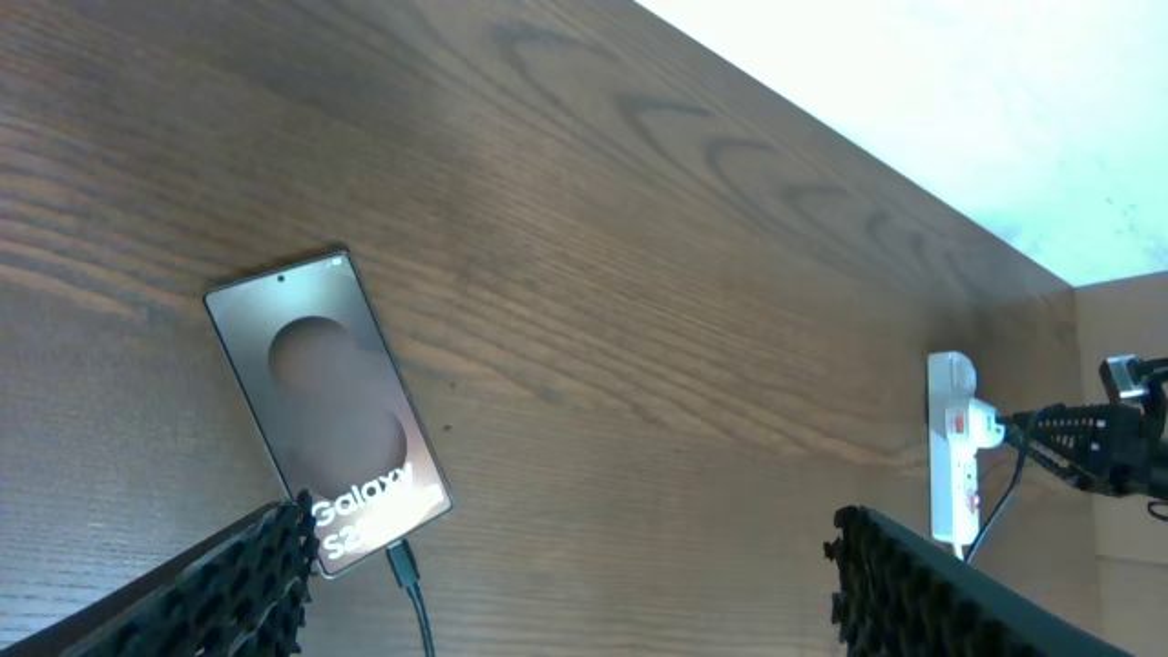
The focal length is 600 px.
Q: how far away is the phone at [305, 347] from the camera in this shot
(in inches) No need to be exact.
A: Roughly 13 in.
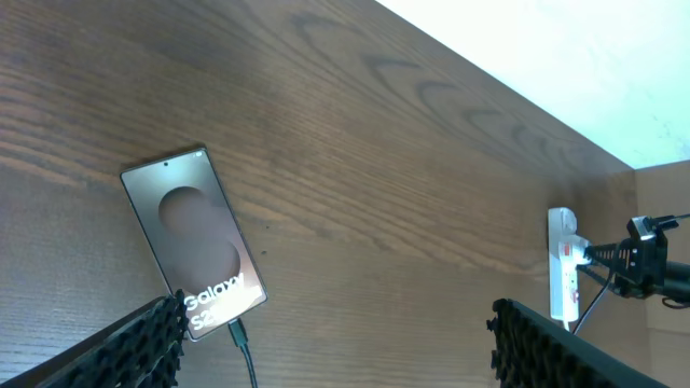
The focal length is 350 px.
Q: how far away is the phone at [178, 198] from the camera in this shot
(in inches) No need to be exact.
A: Roughly 13 in.
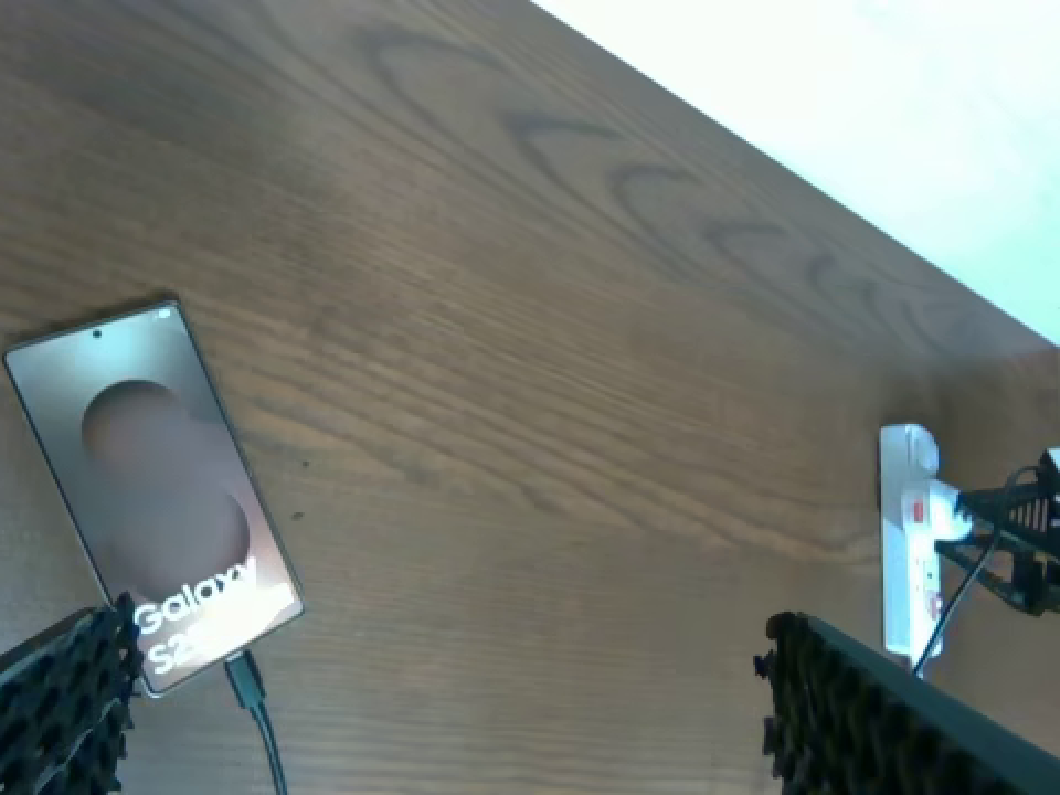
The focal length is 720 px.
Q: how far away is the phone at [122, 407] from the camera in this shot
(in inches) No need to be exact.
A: Roughly 13 in.
